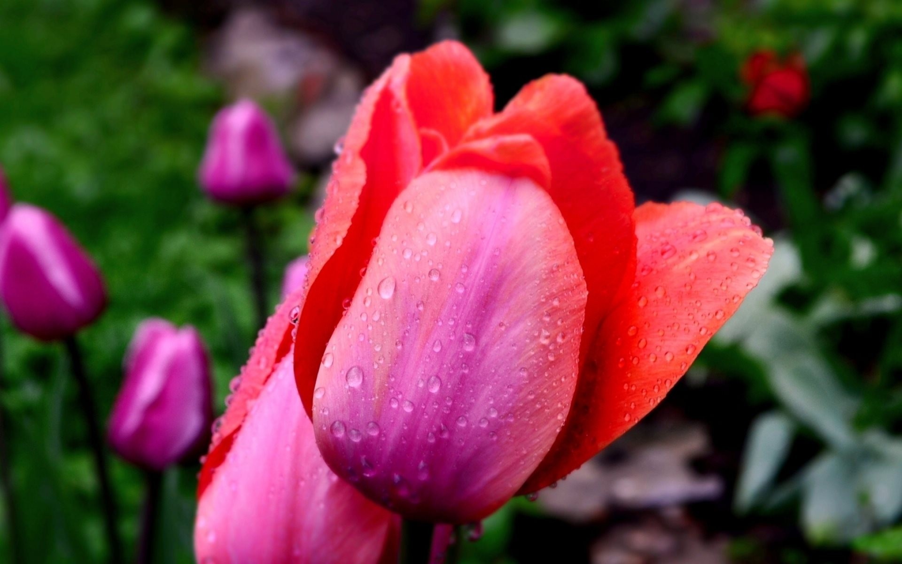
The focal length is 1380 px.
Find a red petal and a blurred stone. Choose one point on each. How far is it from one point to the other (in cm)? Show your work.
Red petal: pixel (382, 177), depth ≈ 25.9 cm
Blurred stone: pixel (637, 475), depth ≈ 73.6 cm
Offset in the image plane ≈ 16.6 cm
Depth offset = 73.6 − 25.9 = 47.7 cm
Total distance = √(offset in the image plane² + depth offset²) = √(16.6² + 47.7²) = 50.5 cm
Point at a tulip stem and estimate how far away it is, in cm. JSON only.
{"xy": [95, 448], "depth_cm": 44.3}
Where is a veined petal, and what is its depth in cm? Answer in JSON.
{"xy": [454, 349], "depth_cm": 24.8}
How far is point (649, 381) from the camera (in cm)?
24.9
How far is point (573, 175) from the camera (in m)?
0.26
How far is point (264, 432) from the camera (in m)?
0.27
